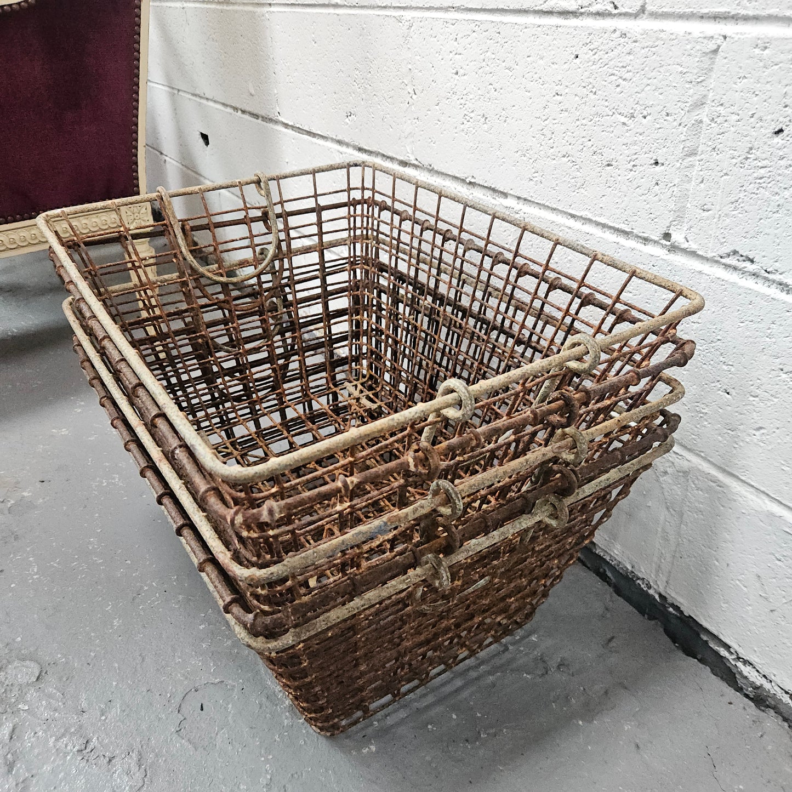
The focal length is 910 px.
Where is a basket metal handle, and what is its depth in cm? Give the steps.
Position in the image: (192, 259)
Endpoints: (171, 229), (279, 241)
Span in pixels = sqrt((279 - 171)^2 + (241 - 229)^2) = 109 px
Real span ≈ 10.7 cm
Depth = focal length * real span / span in pixels = 910 * 10.7 / 109 = 89.3 cm
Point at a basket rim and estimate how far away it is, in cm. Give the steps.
Position in the image: (388, 421)
Endpoints: (112, 341), (701, 307)
Span in pixels = sqrt((701 - 112)^2 + (341 - 307)^2) = 590 px
Real span ≈ 38.1 cm
Depth = focal length * real span / span in pixels = 910 * 38.1 / 590 = 58.8 cm
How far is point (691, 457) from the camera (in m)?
0.820
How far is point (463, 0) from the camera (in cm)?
87.0
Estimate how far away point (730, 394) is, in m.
0.771
